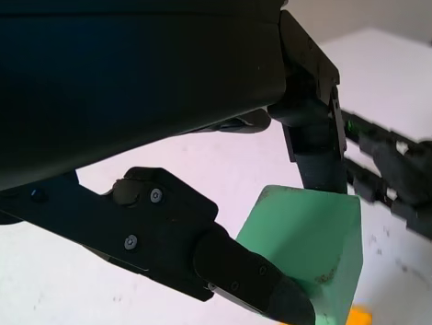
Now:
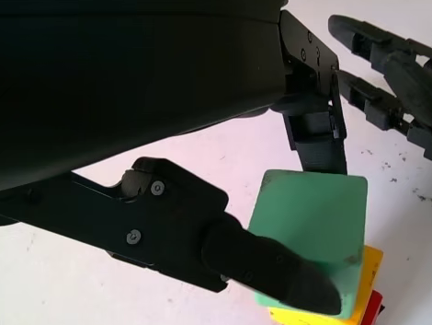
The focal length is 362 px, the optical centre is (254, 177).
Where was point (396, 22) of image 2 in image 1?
[377, 113]
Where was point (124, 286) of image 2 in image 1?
out of view
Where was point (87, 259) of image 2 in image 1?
[93, 319]
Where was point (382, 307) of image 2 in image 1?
out of view
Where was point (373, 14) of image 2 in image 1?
[358, 105]
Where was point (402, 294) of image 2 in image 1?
out of view
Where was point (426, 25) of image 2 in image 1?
[403, 116]
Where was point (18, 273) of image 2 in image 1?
out of view
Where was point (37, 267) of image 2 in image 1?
out of view
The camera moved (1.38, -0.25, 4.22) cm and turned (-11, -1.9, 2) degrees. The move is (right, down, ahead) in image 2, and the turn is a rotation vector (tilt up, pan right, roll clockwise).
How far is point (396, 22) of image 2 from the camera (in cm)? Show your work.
In image 1: (377, 113)
Lens distortion: small
With the camera's turn undone = (377, 113) rotated by (11, 1.9, -2) degrees = (394, 32)
Parallax in y = 32 - 22 = 10 px
Pixels from centre = 32 - 177 = -145 px
Depth = (focal length × move down - pixels from centre × move ahead) / parallax = (362 × (-0.25) - (-145) × 4.22) / 10 = (-90.5 - (-611.9)) / 10 = 521.4 / 10 = 52.1 cm
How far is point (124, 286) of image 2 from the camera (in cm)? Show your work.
In image 1: out of view, so can't triangulate
Estimated depth ≈ 31.1 cm
